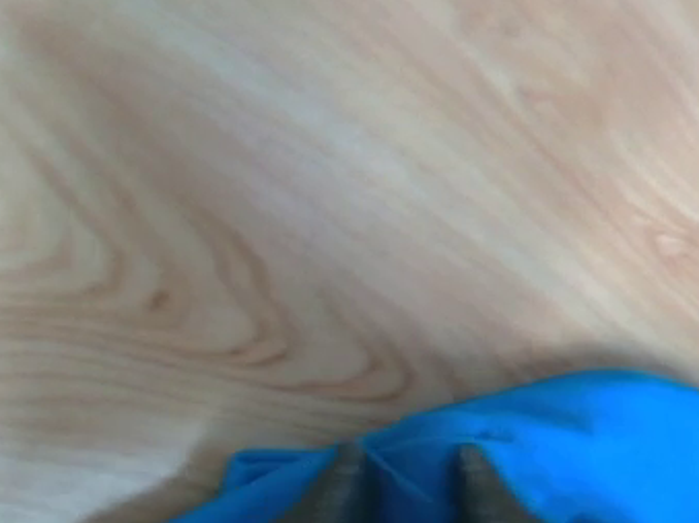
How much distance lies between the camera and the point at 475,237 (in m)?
0.166

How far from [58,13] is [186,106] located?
0.073ft

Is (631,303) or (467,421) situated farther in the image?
(631,303)

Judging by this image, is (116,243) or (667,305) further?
(667,305)

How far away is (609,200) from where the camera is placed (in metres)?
0.178

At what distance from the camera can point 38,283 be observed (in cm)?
13.3

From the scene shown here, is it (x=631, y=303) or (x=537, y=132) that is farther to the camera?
(x=631, y=303)

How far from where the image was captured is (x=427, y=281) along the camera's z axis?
164 millimetres

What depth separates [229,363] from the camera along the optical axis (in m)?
0.151

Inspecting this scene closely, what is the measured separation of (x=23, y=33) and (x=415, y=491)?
95 millimetres

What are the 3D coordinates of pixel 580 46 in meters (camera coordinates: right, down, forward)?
(0.046, -0.043, 0.163)

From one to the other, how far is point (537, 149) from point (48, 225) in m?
0.094

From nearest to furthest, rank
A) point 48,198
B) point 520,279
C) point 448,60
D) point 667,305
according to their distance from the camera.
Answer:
1. point 48,198
2. point 448,60
3. point 520,279
4. point 667,305

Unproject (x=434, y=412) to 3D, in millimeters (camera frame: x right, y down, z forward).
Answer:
(17, 31, 160)

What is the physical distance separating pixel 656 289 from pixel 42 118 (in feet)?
0.460

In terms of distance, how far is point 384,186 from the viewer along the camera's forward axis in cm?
15.4

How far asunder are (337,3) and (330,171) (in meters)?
0.028

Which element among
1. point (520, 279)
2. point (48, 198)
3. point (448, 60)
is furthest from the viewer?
point (520, 279)

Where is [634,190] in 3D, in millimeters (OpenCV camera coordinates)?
(64, -16, 180)

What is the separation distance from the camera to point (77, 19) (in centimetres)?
12.5

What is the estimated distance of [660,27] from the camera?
170mm

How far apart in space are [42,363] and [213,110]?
0.167 ft

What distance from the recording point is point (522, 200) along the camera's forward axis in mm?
168
